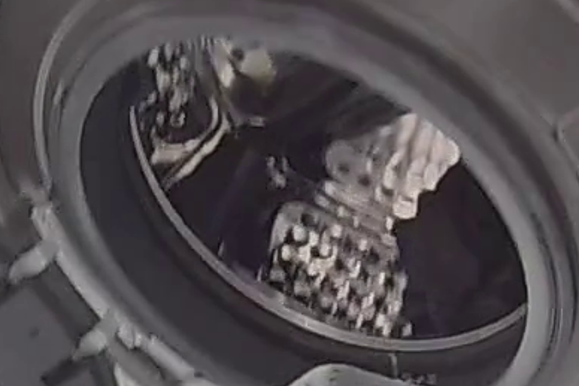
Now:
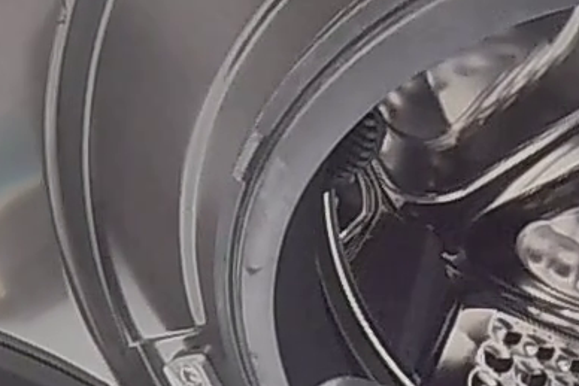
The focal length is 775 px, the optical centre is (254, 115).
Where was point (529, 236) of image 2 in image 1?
[328, 155]
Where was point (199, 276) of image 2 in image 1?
[46, 159]
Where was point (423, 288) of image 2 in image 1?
[240, 180]
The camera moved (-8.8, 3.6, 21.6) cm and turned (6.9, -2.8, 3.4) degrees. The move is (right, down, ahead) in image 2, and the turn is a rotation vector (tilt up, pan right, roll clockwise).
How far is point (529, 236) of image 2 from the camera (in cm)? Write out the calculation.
In image 1: (328, 155)
Lens distortion: too large to triangulate
Depth by eye ≈ 54.3 cm
